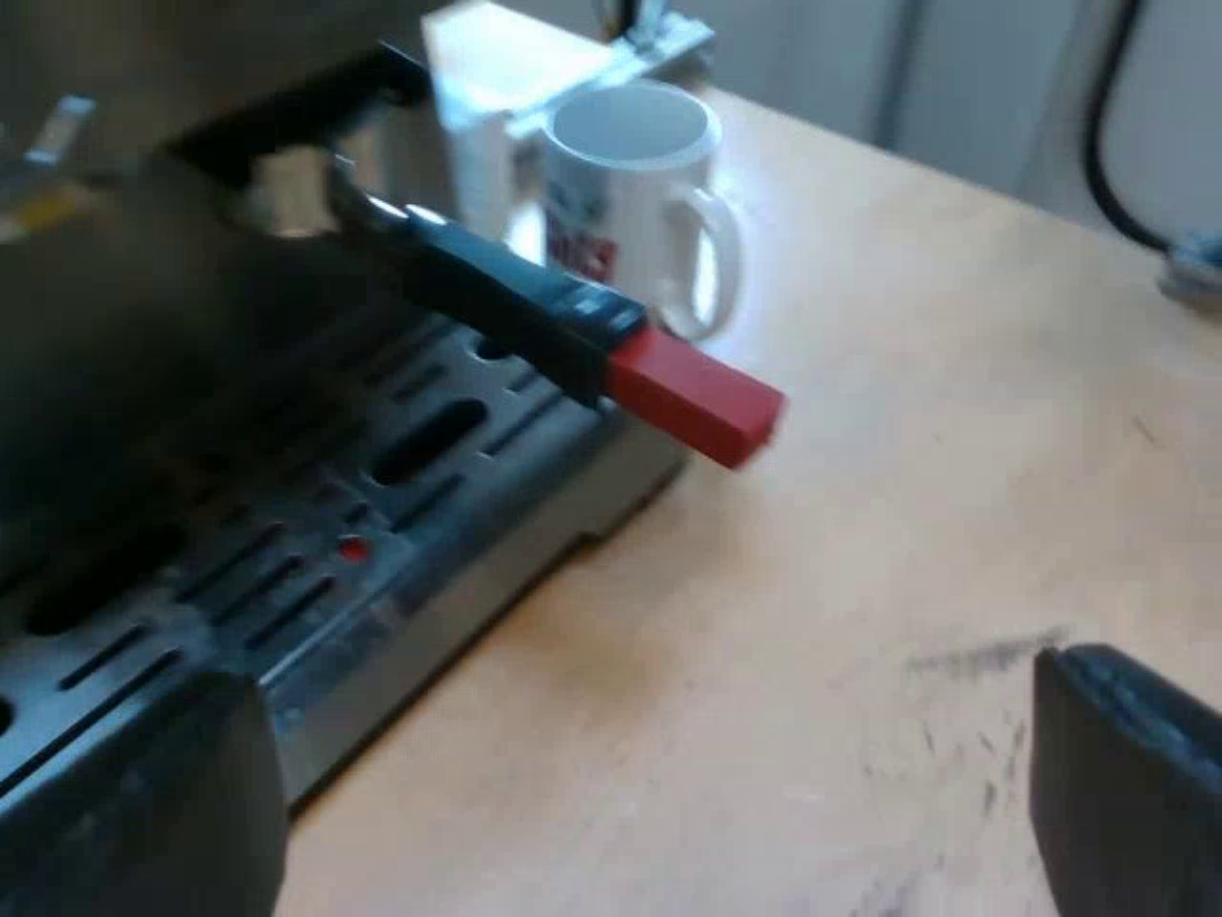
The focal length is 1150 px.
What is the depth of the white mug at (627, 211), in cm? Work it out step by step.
Real size ≈ 8.6 cm
Opposite edges: (547, 214), (729, 208)
Size in pixels = sqrt((729 - 547)^2 + (214 - 208)^2) = 182 px
Depth = focal length * real size / size in pixels = 1150 * 8.6 / 182 = 54.3 cm
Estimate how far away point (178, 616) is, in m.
0.367
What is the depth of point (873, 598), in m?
0.456
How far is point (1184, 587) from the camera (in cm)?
46.7
